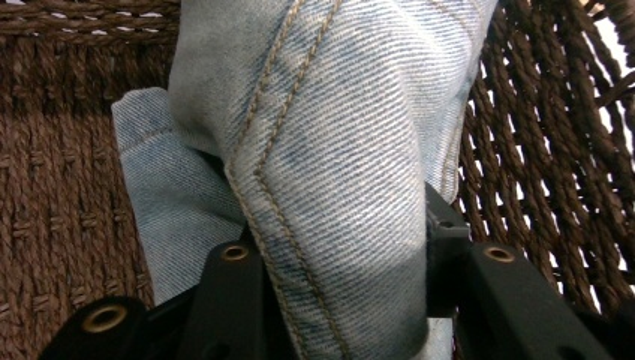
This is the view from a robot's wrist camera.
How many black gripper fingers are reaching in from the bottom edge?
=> Two fingers
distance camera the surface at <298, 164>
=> 6.6 cm
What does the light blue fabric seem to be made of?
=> It seems to be made of denim.
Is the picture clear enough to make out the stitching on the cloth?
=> Yes, clear enough
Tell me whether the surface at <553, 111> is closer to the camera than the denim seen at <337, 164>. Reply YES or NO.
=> NO
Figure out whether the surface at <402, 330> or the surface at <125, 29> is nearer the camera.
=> the surface at <402, 330>
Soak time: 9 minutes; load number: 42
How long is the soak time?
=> The soak time is 9 minutes.
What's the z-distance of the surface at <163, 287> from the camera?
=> 10.3 cm
